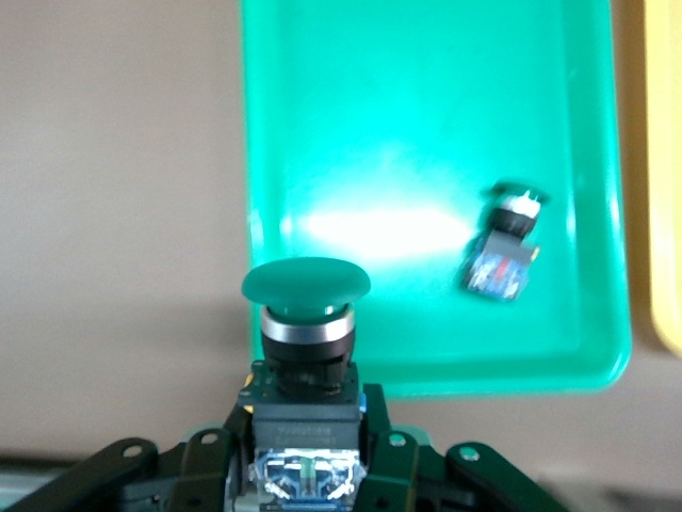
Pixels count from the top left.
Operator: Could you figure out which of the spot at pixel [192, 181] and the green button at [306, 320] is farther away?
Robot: the spot at pixel [192, 181]
